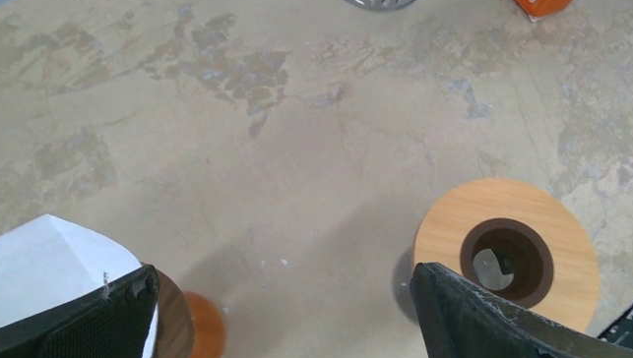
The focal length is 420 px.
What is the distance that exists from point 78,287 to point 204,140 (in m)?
0.28

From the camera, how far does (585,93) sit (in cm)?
48.9

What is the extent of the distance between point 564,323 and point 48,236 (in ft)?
0.96

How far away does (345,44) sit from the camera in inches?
20.11

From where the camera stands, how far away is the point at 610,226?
43.0 centimetres

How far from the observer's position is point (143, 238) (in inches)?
16.49

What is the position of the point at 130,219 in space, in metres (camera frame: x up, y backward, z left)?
(-0.042, -0.426, 0.189)

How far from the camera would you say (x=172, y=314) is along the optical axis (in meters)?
0.26

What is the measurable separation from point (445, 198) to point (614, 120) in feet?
1.06

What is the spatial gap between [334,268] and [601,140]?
1.081 ft

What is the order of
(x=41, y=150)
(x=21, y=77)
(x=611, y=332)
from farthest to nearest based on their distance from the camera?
(x=21, y=77) > (x=41, y=150) > (x=611, y=332)

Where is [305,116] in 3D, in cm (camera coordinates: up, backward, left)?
(6.9, -47.3, 1.2)

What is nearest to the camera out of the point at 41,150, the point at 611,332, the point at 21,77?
the point at 611,332

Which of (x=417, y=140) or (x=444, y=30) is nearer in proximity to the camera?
(x=417, y=140)

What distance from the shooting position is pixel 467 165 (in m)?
0.45

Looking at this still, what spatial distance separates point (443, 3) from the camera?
0.54m

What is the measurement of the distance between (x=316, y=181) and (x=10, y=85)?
37.0cm

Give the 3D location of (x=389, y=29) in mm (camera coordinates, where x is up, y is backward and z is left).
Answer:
(181, -520, -88)

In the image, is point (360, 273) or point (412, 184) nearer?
point (360, 273)

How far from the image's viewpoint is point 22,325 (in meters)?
0.09

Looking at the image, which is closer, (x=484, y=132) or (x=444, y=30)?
(x=484, y=132)

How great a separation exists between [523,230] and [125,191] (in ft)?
1.22

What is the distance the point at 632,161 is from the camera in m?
0.46
